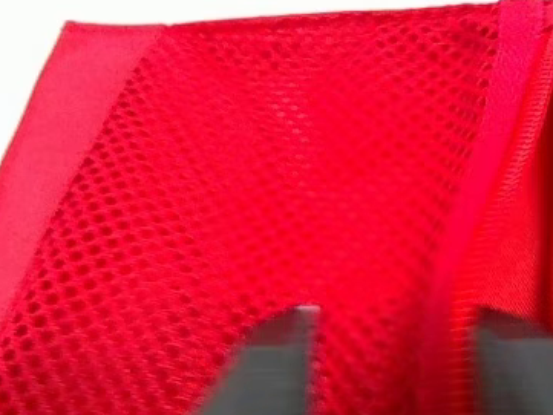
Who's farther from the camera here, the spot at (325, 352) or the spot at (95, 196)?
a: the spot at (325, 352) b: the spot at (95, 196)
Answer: b
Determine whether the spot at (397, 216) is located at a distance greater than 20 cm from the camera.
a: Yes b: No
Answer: b
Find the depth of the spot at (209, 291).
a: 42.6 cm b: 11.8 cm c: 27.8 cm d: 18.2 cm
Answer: b
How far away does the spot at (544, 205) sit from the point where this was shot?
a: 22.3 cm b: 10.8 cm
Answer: b
